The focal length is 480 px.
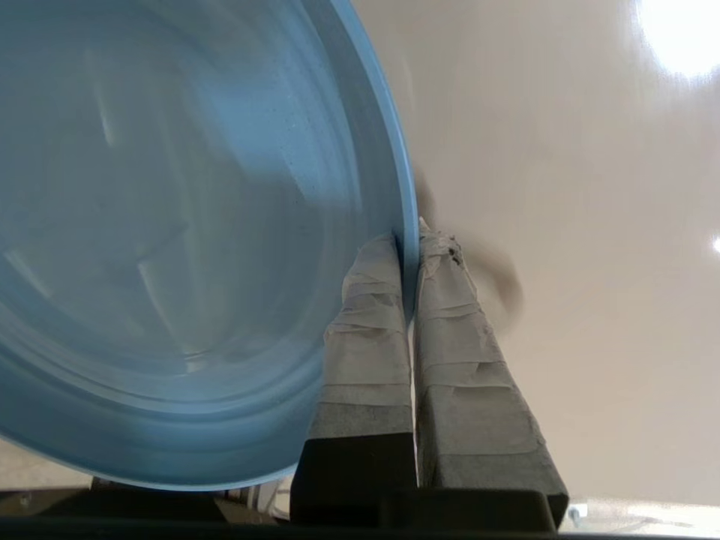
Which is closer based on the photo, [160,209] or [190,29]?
[190,29]

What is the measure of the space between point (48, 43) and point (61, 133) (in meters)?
0.031

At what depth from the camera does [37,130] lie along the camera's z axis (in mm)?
177

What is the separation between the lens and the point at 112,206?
187 millimetres

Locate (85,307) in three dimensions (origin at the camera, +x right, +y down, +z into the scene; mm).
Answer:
(-112, 15, 198)

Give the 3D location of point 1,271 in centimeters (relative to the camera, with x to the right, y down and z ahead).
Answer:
(-14.0, 0.0, 19.1)

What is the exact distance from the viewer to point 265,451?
0.178 metres

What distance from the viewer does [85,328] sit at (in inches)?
7.84

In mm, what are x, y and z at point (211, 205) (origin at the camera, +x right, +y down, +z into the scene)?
(-56, -24, 183)

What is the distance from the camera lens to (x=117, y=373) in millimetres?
199

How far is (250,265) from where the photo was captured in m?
0.188

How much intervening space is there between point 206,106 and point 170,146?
2.2cm

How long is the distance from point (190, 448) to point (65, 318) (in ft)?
0.243

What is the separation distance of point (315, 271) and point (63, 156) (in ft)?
0.339

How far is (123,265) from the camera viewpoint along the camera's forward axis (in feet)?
0.639

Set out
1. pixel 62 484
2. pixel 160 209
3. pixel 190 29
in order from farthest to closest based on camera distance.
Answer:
pixel 62 484 > pixel 160 209 > pixel 190 29

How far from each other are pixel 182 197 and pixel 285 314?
0.193ft

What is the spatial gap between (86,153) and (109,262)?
1.68 inches

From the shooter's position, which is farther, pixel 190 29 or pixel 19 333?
pixel 19 333

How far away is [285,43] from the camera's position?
14.0cm

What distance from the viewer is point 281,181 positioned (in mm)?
169

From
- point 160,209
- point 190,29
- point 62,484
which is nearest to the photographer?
point 190,29

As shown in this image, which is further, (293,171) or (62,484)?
(62,484)
